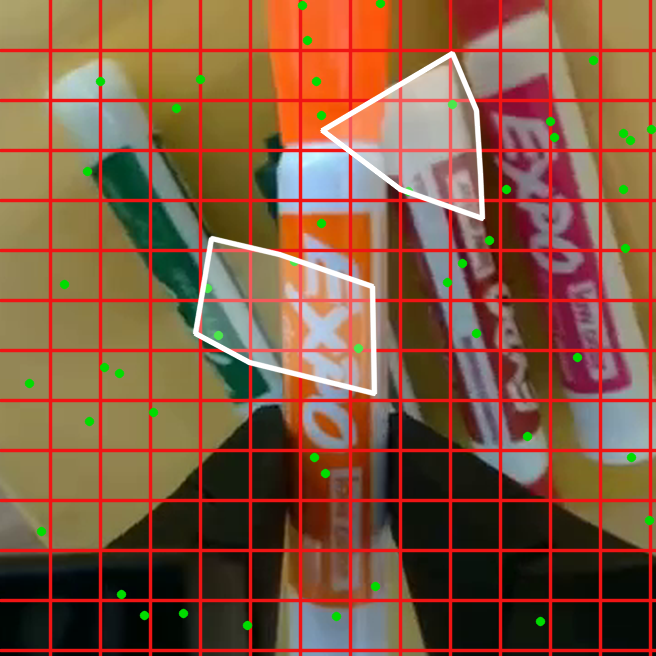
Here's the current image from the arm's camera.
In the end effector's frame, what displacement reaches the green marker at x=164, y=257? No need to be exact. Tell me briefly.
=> It needs 4 centimeters left, 3 centimeters up and 3 centimeters forward.
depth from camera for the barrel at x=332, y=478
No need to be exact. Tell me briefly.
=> Its depth is about 9 centimeters.
